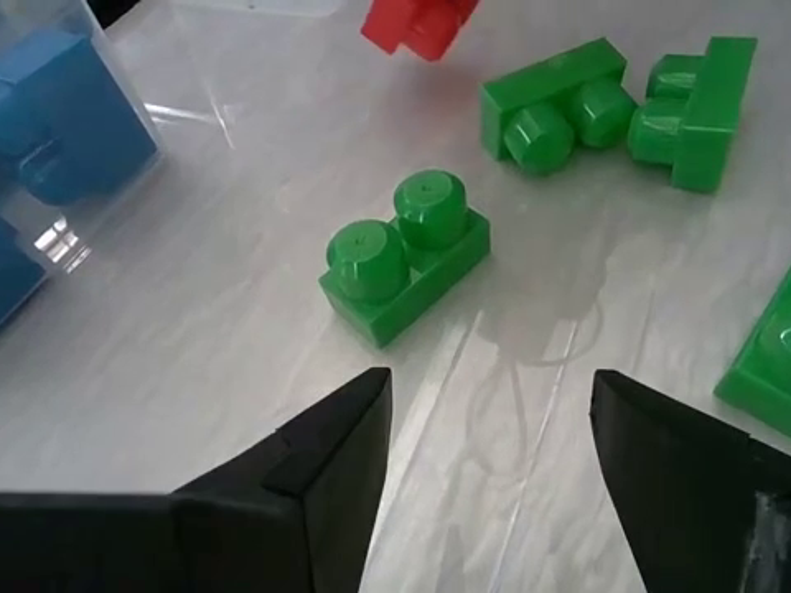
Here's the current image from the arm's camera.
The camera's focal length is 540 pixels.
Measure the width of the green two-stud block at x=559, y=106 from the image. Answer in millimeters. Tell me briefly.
The physical width of the green two-stud block at x=559, y=106 comes out to 43mm.

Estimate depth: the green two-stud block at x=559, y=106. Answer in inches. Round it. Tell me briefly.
The distance from the camera to the green two-stud block at x=559, y=106 is 9in.

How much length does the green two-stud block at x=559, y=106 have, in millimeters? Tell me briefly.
The longest measurement of the green two-stud block at x=559, y=106 is around 65mm.

